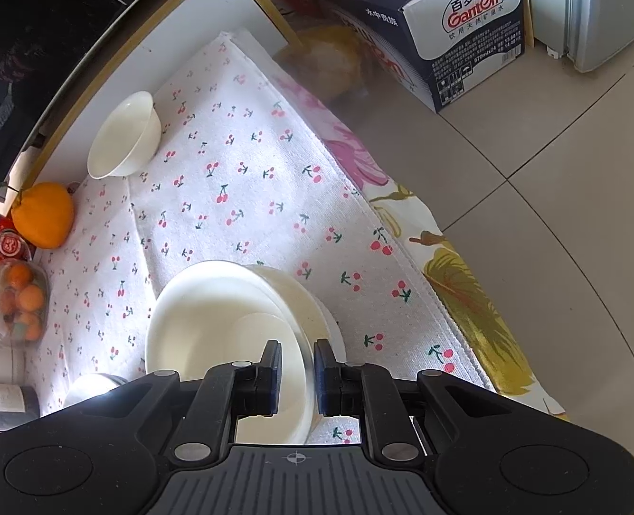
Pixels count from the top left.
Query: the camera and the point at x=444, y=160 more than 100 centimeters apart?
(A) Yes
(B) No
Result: B
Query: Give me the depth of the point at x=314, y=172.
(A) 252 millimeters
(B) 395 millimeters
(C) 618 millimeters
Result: A
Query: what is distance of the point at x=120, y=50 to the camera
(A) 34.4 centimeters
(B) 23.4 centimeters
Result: A
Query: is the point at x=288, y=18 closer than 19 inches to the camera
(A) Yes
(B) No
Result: B
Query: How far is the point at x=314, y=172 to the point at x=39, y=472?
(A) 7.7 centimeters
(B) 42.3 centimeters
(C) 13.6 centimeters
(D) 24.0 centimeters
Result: D
